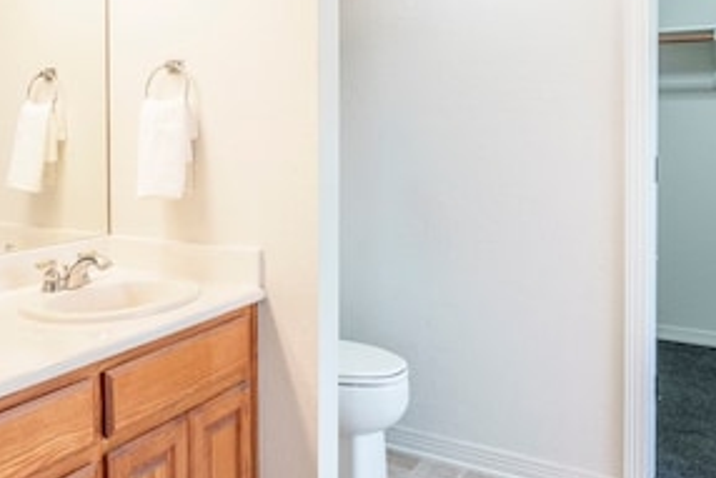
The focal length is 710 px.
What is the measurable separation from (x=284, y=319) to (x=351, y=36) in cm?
124

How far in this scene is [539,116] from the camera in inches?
95.6

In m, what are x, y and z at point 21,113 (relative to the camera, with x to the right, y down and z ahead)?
(-0.93, -0.34, 1.84)

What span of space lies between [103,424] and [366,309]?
1463mm

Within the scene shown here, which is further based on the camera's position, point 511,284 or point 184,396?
point 511,284

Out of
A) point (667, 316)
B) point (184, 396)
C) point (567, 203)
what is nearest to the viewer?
point (184, 396)

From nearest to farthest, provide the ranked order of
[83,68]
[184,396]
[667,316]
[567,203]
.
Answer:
[184,396] → [83,68] → [567,203] → [667,316]

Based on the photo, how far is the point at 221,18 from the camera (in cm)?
182

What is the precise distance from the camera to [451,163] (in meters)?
2.57

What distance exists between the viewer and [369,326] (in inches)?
111

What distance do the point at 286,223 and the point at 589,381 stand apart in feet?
4.01

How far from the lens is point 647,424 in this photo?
2463 millimetres

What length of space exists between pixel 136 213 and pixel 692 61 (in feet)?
10.4

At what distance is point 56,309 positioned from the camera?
5.58 ft

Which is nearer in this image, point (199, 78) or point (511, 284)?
point (199, 78)

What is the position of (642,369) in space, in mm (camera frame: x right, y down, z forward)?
(849, 376, 2423)

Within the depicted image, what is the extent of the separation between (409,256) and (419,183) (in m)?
0.27

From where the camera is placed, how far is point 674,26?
3.91 m

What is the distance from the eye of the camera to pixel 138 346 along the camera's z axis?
1507 mm

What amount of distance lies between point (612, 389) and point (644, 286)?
1.15ft

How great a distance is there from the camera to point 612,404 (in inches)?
98.1

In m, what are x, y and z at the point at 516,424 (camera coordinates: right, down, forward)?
(0.51, 0.60, 2.64)

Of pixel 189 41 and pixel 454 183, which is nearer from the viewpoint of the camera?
pixel 189 41
